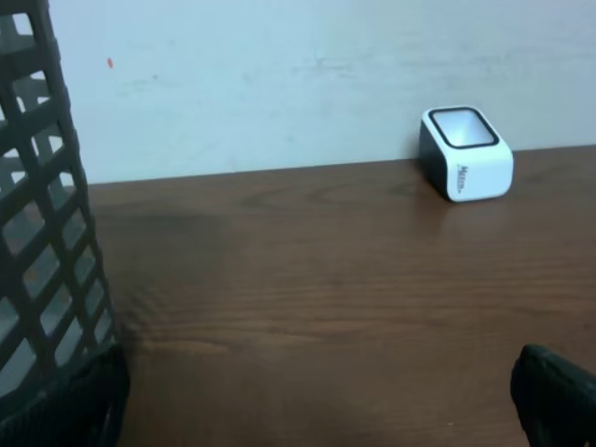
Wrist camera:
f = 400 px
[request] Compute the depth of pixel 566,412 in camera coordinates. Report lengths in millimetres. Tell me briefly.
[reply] It's about 72 mm away.
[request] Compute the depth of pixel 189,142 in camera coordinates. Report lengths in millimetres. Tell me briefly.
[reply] Close to 595 mm.
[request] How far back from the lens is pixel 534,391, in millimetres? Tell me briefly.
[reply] Roughly 83 mm from the viewpoint.
